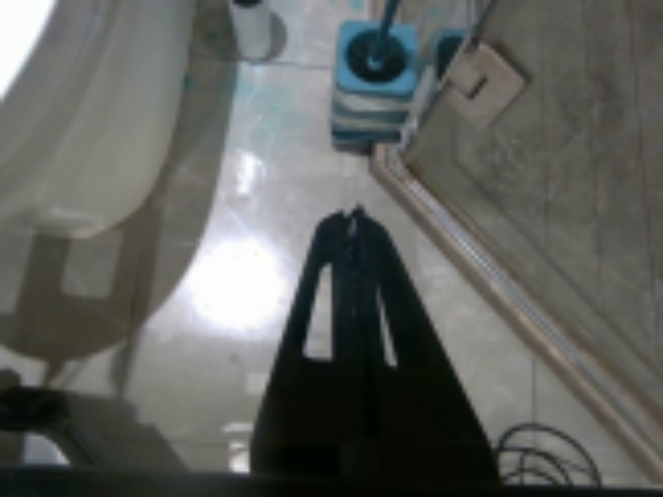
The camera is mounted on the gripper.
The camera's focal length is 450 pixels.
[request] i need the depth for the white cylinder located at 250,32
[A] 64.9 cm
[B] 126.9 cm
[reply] [A]
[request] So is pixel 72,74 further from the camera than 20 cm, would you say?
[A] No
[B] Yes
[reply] [B]
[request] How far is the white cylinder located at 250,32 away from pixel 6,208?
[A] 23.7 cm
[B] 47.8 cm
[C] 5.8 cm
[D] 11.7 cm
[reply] [B]
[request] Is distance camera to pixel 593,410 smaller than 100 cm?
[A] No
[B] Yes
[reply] [B]
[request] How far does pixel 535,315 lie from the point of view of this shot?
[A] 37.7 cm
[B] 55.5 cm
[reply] [B]
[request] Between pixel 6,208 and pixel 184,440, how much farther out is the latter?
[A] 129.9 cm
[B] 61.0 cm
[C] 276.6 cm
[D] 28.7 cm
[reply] [D]
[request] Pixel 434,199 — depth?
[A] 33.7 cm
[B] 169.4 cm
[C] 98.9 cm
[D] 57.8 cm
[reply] [D]
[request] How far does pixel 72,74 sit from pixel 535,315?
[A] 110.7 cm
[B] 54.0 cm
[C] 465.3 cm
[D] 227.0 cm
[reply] [B]
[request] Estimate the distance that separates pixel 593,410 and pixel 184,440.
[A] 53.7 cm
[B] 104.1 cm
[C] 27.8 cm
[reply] [A]
